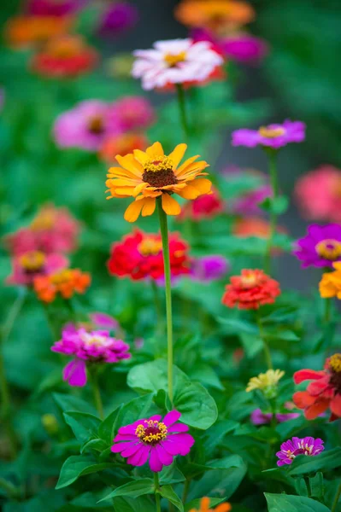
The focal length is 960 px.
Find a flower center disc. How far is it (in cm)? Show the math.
Pixel: (159, 172)
Edges: (144, 166), (177, 180)
Span in pixels = √((177 − 144)² + (180 − 166)²) = 36 px
Actual span ≈ 2.2 cm
Depth = focal length × actual span ÷ span in pixels = 960 × 2.2 ÷ 36 = 58.7 cm
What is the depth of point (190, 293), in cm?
91.1
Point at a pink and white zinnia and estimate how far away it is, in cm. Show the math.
Pixel: (175, 63)
Edges: (132, 69), (221, 56)
Span in pixels = √((221 − 132)² + (69 − 56)²) = 90 px
Actual span ≈ 7.3 cm
Depth = focal length × actual span ÷ span in pixels = 960 × 7.3 ÷ 90 = 77.9 cm
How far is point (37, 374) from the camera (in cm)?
87.5
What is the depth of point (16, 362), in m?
0.886
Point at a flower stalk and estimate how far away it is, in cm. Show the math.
Pixel: (167, 291)
Edges: (159, 197), (171, 402)
Span in pixels = √((171 − 159)² + (402 − 197)²) = 205 px
Actual span ≈ 12.9 cm
Depth = focal length × actual span ÷ span in pixels = 960 × 12.9 ÷ 205 = 60.4 cm
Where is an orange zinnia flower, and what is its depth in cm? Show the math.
Pixel: (156, 180)
Edges: (107, 185), (206, 173)
Span in pixels = √((206 − 107)² + (185 − 173)²) = 100 px
Actual span ≈ 6.3 cm
Depth = focal length × actual span ÷ span in pixels = 960 × 6.3 ÷ 100 = 60.5 cm
